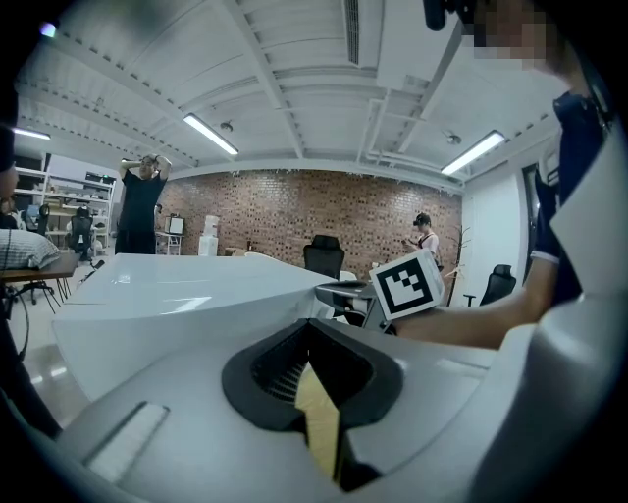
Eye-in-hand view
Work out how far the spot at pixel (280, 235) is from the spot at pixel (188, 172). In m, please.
3.428
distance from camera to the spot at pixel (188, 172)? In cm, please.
317.3
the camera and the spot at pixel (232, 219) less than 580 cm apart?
Yes.
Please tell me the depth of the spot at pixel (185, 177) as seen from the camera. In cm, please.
323.0
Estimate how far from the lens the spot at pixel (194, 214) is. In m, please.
3.208
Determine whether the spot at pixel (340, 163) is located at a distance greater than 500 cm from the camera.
No.
